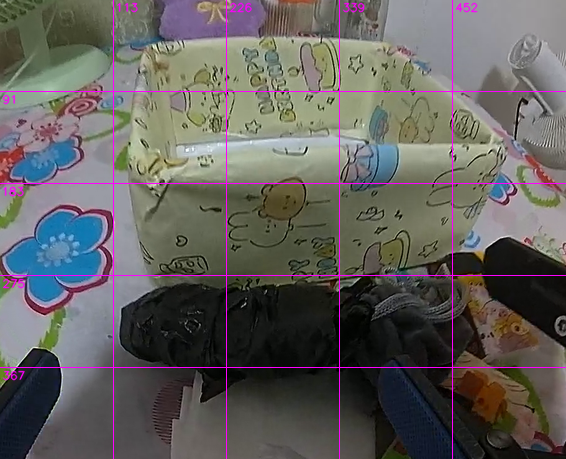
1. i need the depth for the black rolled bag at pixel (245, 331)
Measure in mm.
150 millimetres
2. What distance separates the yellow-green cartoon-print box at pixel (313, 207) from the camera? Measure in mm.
174 millimetres
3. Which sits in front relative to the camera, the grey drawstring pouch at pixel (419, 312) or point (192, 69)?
the grey drawstring pouch at pixel (419, 312)
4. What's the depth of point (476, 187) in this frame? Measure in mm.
195 millimetres
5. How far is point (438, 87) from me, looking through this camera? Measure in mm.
231 millimetres
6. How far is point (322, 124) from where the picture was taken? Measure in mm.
314 millimetres
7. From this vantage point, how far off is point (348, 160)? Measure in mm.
161 millimetres
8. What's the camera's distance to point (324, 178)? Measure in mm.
163 millimetres
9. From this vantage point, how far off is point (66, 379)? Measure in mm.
166 millimetres
